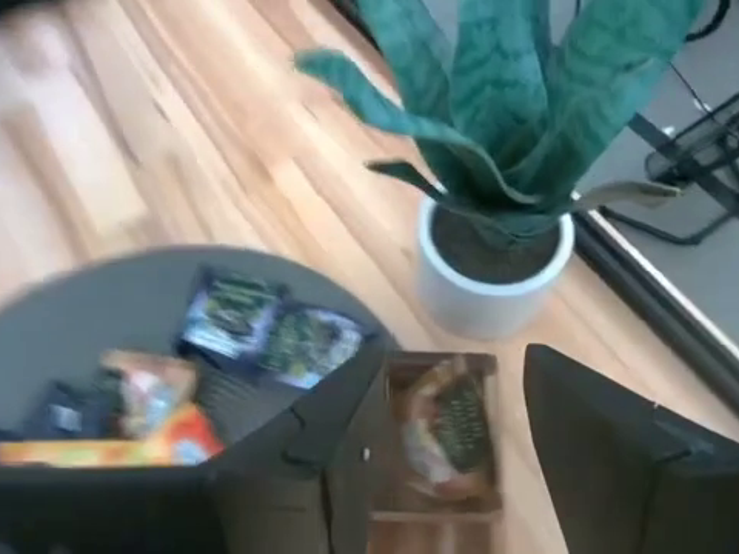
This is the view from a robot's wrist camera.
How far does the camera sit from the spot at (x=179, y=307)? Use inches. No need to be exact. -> 14 in
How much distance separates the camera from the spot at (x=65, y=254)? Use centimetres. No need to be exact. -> 40 cm
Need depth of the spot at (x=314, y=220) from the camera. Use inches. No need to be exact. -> 16 in
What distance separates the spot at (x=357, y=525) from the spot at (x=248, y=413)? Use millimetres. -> 267 mm
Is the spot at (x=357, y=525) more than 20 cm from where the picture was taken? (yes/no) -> No
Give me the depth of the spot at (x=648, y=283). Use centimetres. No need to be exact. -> 33 cm
